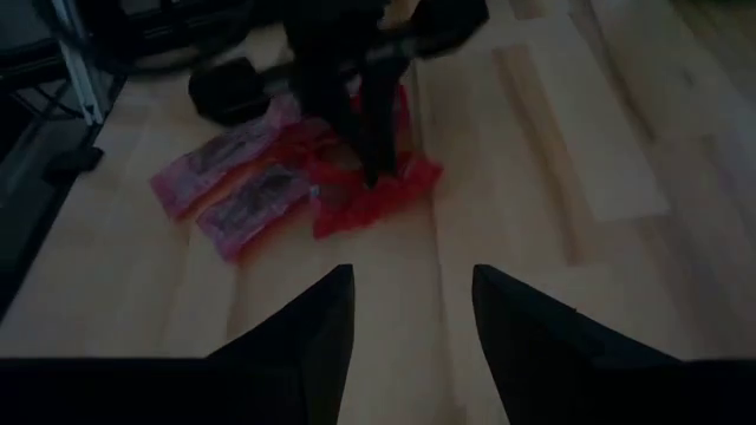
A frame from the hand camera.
If the robot was trying to centre the small shiny red candy packet near x=232, y=222, did its aim overshoot to the left?
no
To crop the small shiny red candy packet near x=232, y=222 out of this picture while leaving the shiny bright red candy packet near x=350, y=206 in, which edge, right or left, should the crop come from?
left
